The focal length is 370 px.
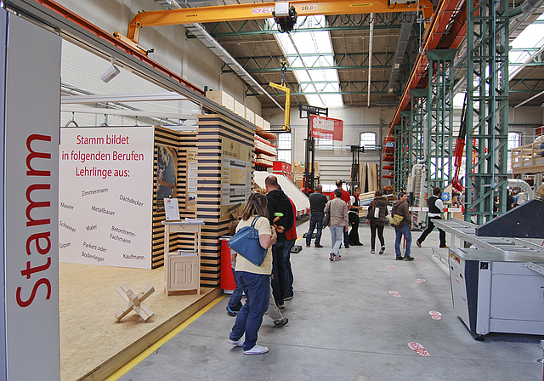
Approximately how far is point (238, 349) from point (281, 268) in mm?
1426

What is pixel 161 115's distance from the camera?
7.83 metres

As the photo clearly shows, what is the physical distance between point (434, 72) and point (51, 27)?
45.5 ft

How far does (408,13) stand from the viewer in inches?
496

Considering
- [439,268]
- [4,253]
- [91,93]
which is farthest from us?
[91,93]

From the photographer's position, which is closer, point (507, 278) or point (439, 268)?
point (507, 278)

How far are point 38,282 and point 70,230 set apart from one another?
5313 mm

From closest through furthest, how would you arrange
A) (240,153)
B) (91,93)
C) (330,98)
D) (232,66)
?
(240,153) → (91,93) → (232,66) → (330,98)

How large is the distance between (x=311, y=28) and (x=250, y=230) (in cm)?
1321

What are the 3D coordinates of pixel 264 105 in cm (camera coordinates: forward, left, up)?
(2912, 57, 673)

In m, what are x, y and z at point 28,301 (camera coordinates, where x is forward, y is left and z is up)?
(2.11, 1.39, -0.63)

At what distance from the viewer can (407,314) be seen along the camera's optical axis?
4.90m

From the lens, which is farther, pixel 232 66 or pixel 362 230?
pixel 232 66

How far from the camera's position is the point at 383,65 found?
20.2 m

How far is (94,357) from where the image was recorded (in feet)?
10.5

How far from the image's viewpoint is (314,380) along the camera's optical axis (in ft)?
10.3

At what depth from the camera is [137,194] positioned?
22.0 feet

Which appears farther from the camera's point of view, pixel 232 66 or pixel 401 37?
pixel 232 66

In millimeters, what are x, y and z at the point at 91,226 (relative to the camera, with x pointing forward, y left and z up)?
(6848, 3345, -669)

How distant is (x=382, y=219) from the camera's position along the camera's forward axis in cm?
888

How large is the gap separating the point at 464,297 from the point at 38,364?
4113mm

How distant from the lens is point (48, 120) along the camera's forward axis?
2.22 meters

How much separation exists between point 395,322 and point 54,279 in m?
3.83
